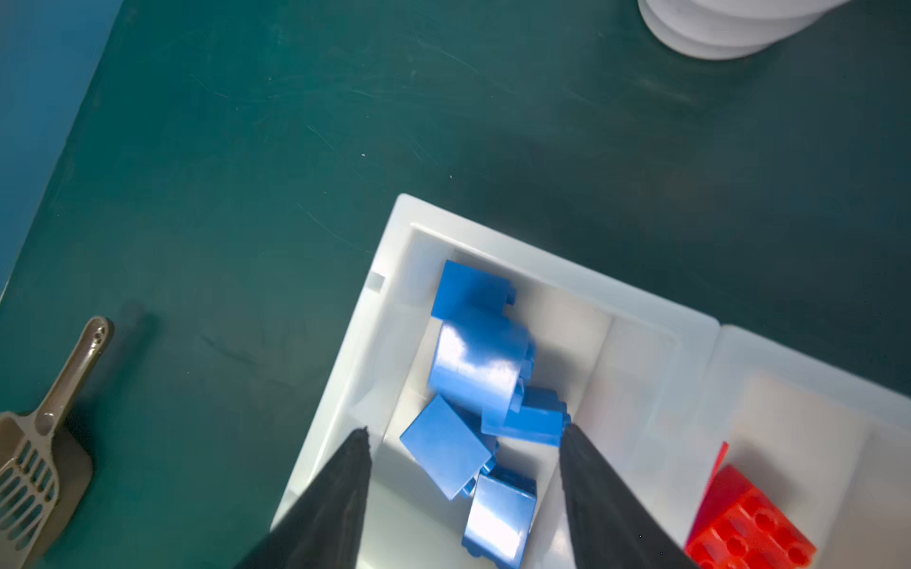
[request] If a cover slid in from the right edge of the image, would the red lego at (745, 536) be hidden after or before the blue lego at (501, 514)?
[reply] Before
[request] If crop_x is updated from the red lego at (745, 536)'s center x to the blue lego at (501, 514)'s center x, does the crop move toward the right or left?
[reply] Left
